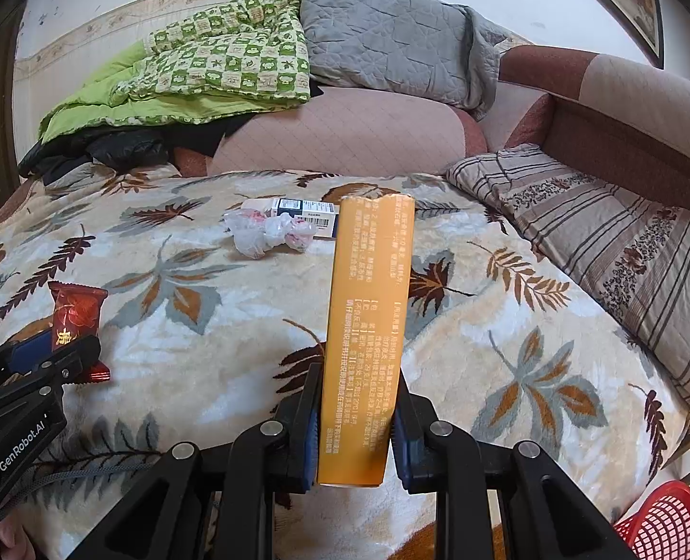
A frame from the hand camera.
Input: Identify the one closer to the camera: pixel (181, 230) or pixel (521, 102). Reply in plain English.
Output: Pixel (181, 230) is closer to the camera.
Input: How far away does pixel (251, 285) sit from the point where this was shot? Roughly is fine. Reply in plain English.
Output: That's 11 in.
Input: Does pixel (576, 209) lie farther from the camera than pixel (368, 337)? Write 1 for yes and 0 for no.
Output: 1
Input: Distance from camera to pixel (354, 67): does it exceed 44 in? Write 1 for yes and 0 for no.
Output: 0
